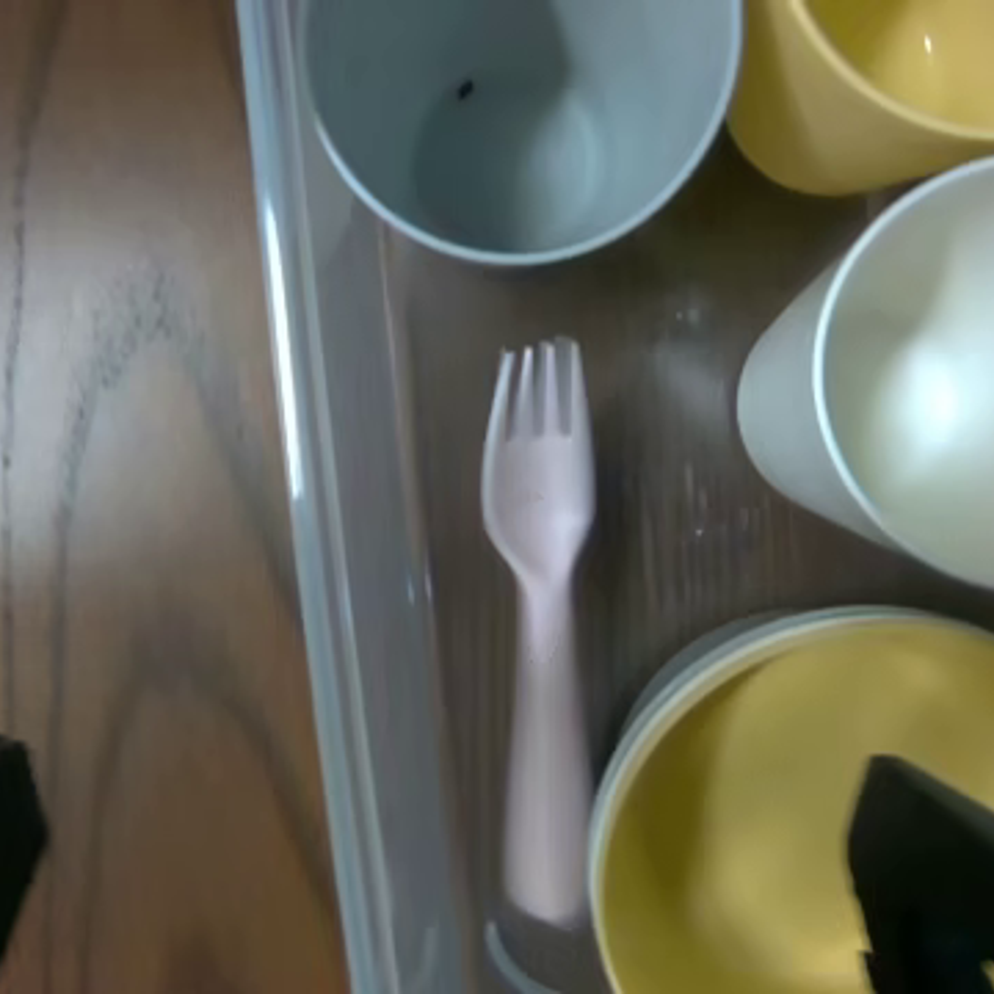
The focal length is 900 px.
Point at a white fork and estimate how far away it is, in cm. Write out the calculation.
Pixel: (539, 429)
Edges: (530, 348), (562, 924)
Apparent span = √((562 − 530)² + (924 − 348)²) = 577 px
Actual span ≈ 15.6 cm
Distance from the camera = focal length × actual span ÷ apparent span = 900 × 15.6 ÷ 577 = 24.3 cm
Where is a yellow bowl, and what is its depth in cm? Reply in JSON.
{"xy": [810, 691], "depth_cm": 22.4}
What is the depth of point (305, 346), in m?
0.246
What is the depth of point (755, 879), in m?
0.231
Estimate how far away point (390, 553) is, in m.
0.250
